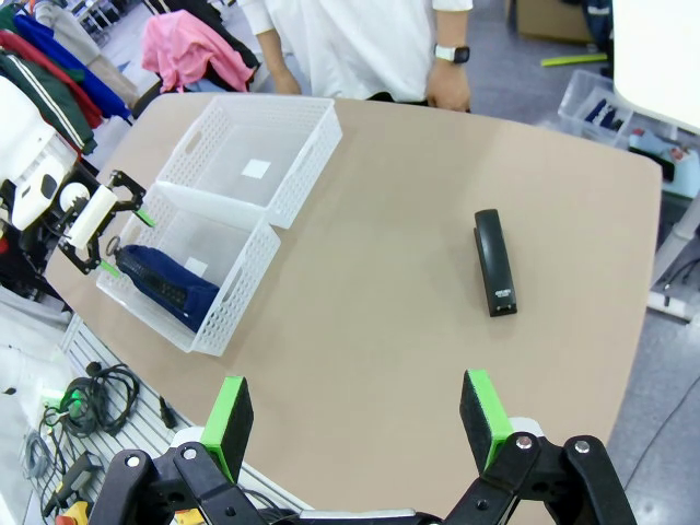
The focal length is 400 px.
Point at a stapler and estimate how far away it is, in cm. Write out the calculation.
Location: (494, 264)
Edges: (484, 210), (504, 314)
Size in the image = √((504 - 484)² + (314 - 210)²) = 106 px
Actual size ≈ 11.9 cm
Depth = focal length · actual size / size in the image = 400 · 11.9 / 106 = 44.9 cm
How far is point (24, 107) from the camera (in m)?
0.33
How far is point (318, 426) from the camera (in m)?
0.45
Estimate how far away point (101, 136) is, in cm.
284.7
